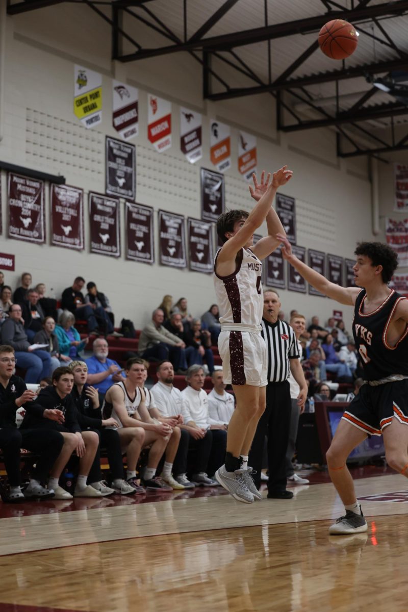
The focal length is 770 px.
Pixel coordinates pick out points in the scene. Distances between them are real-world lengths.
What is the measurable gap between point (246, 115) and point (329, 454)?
16.3 meters

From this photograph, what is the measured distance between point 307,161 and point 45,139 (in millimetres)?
9814

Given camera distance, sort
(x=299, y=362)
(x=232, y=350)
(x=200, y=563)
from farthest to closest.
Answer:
(x=299, y=362)
(x=232, y=350)
(x=200, y=563)

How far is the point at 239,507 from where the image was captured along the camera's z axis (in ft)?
20.2

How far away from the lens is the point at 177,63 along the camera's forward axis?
58.5ft

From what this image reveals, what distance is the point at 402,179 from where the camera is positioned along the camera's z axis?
24812 mm

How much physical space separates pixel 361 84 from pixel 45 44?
946 centimetres

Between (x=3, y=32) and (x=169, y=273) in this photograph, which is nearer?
(x=3, y=32)

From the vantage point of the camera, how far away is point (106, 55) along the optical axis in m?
16.0

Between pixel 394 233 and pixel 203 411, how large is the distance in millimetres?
16462

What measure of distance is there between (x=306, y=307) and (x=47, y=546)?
17771mm

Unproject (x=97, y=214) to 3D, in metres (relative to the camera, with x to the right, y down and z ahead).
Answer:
(-2.15, -1.84, 15.41)

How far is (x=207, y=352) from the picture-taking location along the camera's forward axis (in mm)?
15078

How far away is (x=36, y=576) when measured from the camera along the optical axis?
11.1ft

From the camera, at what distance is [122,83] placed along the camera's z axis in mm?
16172

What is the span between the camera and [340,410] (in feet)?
36.9

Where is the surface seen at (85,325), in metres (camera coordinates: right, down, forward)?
(-2.15, 0.35, 13.98)

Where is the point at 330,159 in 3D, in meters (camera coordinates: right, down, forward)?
(3.84, -4.45, 23.28)

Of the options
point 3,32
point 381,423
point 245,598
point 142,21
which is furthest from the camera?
point 142,21

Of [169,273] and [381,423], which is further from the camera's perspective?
[169,273]

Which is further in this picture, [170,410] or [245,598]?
[170,410]

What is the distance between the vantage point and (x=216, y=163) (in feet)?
61.7

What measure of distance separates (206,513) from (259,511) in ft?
1.33
